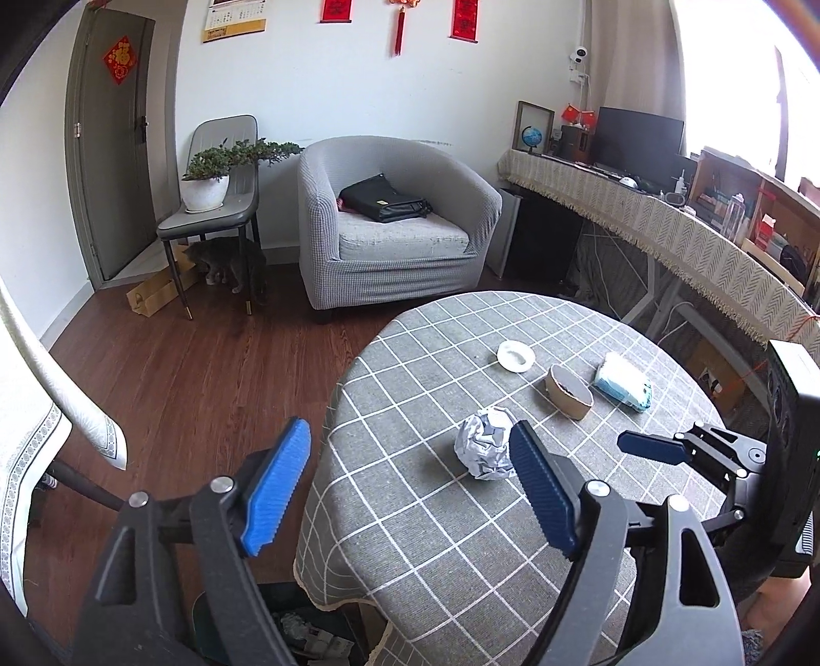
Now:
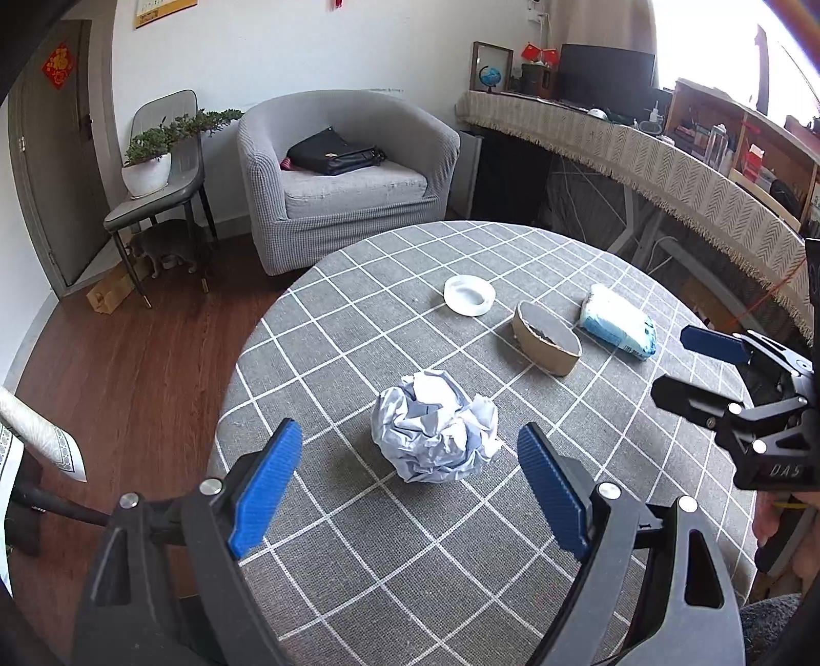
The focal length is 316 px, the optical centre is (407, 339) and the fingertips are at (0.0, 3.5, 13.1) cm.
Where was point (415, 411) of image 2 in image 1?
[487, 431]
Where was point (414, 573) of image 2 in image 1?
[478, 539]
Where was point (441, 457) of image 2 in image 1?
[503, 460]
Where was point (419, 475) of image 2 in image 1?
[485, 473]
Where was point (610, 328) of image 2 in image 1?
[616, 387]
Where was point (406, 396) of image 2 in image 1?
[481, 422]
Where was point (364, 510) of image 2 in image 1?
[445, 497]
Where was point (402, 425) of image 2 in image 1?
[480, 439]
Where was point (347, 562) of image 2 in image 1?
[433, 531]
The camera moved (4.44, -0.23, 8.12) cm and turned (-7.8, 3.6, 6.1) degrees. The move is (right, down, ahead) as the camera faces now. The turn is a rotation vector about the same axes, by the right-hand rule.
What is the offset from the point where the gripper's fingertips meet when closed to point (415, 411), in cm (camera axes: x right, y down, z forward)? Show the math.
Same point in image 1: (487, 431)
Lens distortion: too large to triangulate
Estimated depth ≈ 13.7 cm
Right of the camera = (x - centre x) × depth / focal length = (415 - 407) × 13.7 / 316 = 0.3 cm
Down from the camera = (y - centre y) × depth / focal length = (411 - 339) × 13.7 / 316 = 3.1 cm
Offset = (right, down, depth) - fingertips = (0.3, 3.1, 13.7) - (0.0, 3.5, 13.1) = (0.3, -0.4, 0.6) cm
Between the fingers? maybe
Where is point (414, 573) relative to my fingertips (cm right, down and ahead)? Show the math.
Same point in image 1: (478, 539)
Lens distortion: large, but it has little effect on this depth
With the camera's turn undone = (478, 539) rotated by (7.8, -3.6, -6.1) degrees = (470, 474)
Shift in y = 474 - 573 = -99 px
Pixels from centre = 474 - 339 = 135 px
Depth = (focal length × move down - pixels from centre × move ahead) / shift = (316 × (-0.23) - 135 × 8.12) / (-99) = (-72.68 - 1096.2) / (-99) = -1168.88 / (-99) = 11.8 cm
Right of the camera ≈ 0.4 cm
Down from the camera ≈ 11.0 cm
Offset = (right, down, depth) - fingertips = (0.4, 11.0, 11.8) - (0.0, 3.5, 13.1) = (0.4, 7.5, -1.3) cm
Between the fingers? no
